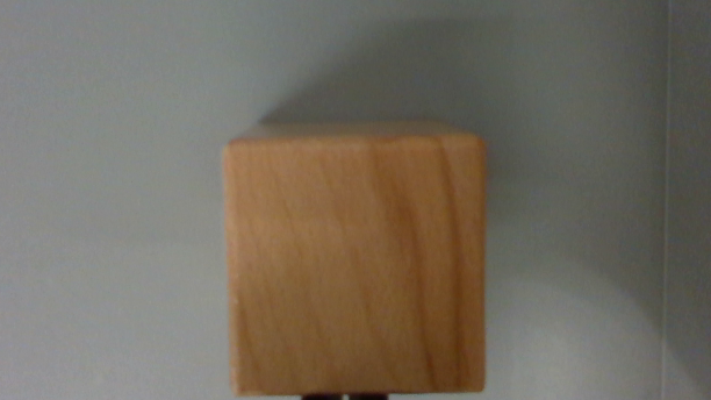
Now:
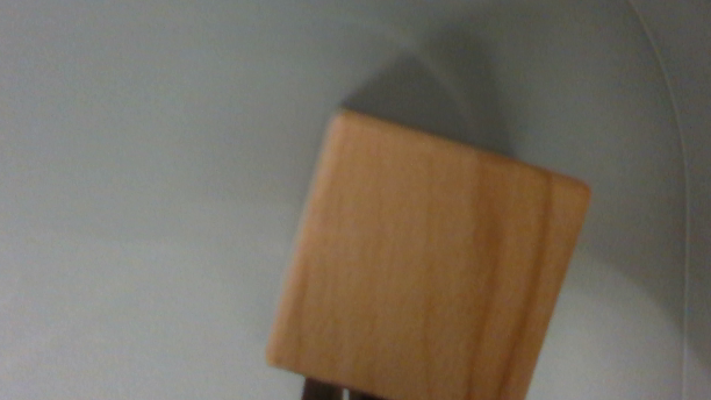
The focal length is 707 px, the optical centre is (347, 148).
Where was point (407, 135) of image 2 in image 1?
moved
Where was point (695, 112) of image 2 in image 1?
out of view
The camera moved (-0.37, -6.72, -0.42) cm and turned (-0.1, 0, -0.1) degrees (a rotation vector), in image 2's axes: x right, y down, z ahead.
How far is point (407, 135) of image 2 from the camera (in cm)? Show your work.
In image 1: it moved, so can't triangulate
Depth ≈ 12.1 cm
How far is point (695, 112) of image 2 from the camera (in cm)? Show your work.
In image 1: out of view, so can't triangulate
Depth ≈ 15.4 cm
